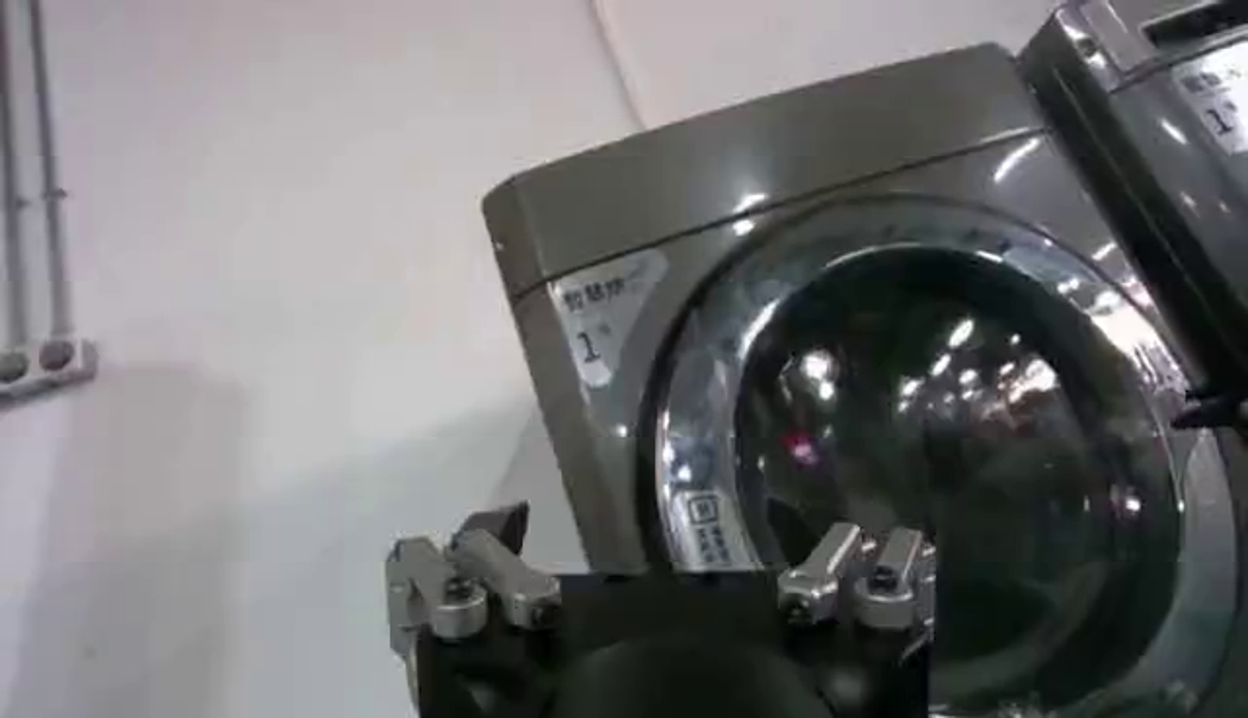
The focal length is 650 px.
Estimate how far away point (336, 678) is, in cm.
123.3
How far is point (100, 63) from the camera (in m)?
1.634
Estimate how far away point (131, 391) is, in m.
1.401
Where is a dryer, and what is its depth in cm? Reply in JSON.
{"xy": [843, 324], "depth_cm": 68.8}
